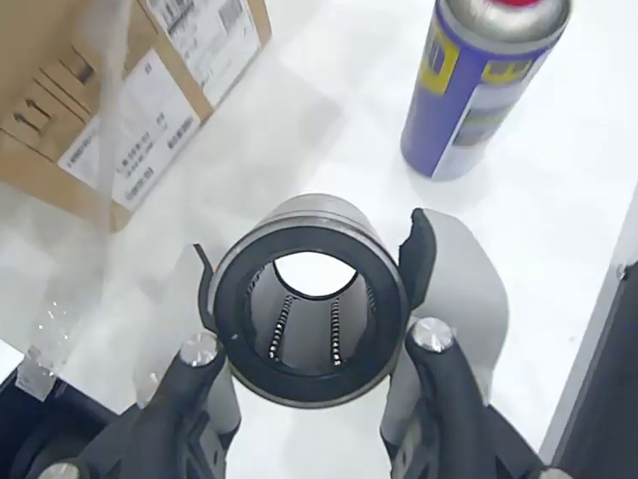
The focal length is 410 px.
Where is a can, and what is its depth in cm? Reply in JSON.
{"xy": [504, 2], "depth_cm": 17.4}
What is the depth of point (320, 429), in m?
0.302
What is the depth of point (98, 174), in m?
0.293
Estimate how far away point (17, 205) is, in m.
0.366
